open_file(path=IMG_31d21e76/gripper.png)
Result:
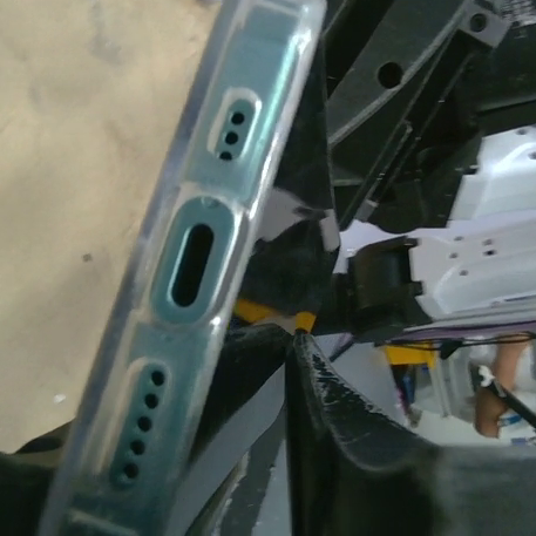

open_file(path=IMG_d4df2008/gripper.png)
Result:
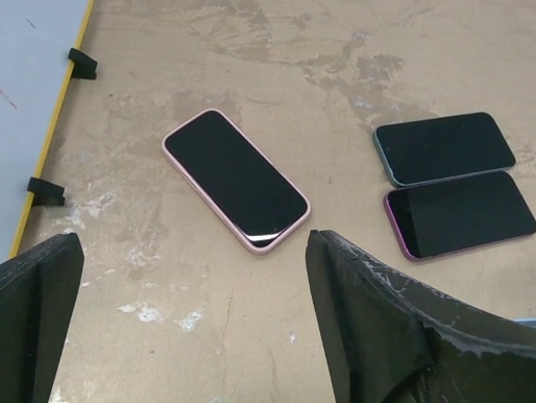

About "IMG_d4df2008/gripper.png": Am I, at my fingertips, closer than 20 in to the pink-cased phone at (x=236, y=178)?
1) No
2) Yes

2

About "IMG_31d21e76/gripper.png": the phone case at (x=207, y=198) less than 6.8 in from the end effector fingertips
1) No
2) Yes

2

